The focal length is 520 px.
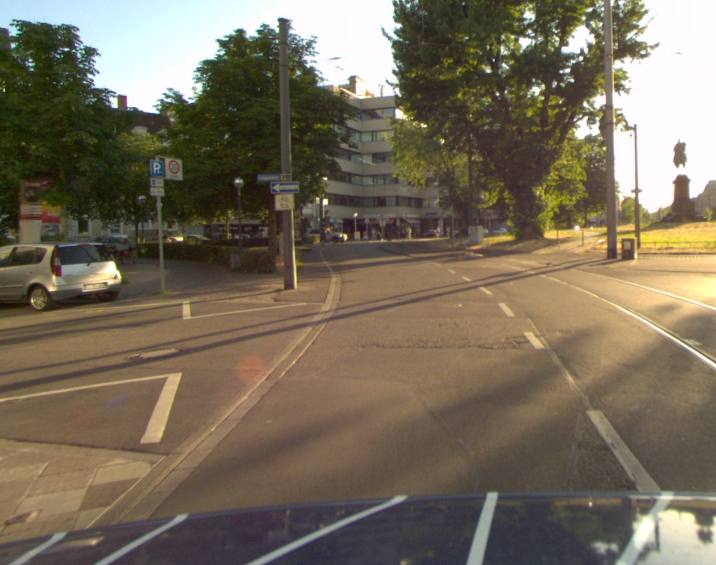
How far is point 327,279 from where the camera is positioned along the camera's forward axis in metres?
18.7

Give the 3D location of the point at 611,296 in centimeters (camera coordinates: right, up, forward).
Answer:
(549, -35, 1033)

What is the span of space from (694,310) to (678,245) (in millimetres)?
19587

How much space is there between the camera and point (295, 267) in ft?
78.3

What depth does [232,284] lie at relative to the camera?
18.2 m

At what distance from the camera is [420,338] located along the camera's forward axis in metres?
8.15

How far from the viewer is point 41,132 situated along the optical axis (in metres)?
17.8

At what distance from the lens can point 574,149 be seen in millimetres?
37778

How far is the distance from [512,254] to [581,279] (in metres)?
14.0

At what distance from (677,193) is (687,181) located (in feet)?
6.08

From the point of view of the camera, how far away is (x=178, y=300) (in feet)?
50.0

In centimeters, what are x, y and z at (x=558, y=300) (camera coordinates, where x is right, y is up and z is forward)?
(425, -42, 1030)

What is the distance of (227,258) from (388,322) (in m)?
16.9

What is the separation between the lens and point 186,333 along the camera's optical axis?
35.4ft

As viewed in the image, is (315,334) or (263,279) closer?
(315,334)

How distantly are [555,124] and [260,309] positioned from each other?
2549 cm

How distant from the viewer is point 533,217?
32.7 meters

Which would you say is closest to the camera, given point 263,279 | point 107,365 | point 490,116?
point 107,365

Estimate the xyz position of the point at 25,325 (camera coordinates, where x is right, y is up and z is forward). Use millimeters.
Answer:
(-6277, -766, 12554)

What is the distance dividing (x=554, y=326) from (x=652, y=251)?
1878 centimetres

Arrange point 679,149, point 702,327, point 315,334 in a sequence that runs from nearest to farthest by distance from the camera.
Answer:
point 702,327 < point 315,334 < point 679,149

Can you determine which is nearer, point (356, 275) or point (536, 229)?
point (356, 275)

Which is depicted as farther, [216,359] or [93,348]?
[93,348]
